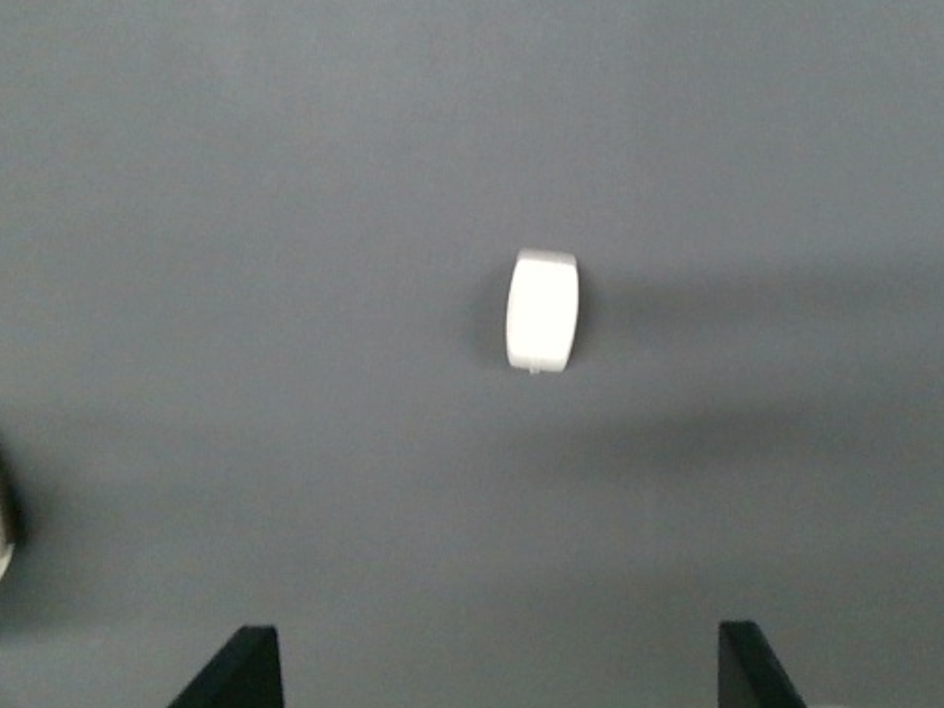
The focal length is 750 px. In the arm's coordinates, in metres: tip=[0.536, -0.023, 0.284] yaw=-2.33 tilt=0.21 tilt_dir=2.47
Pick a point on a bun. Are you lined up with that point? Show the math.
Bun: at (542, 314)
Spot straight below the gripper: (520, 357)
Error right in the image: about 0.013 m
Error up in the image: about 0.025 m
Image right, in the arm's axes = (cos(yaw), sin(yaw)) = (cos(-2.33), sin(-2.33)) = (-0.688, -0.725)
Image up, in the arm's axes = (-sin(yaw), cos(yaw)) = (0.725, -0.688)
Move = error right * image right + error up * image up = 0.013 * (-0.688, -0.725) + 0.025 * (0.725, -0.688) = (0.009, -0.027) m
New position = tip + move = (0.536, -0.023) + (0.009, -0.027) = (0.545, -0.050) m
Distance to move = sqrt(0.009^2 + (-0.027)^2) = 0.028 m
Lined up (within 0.02 m)? 0.028 >= 0.02, so no
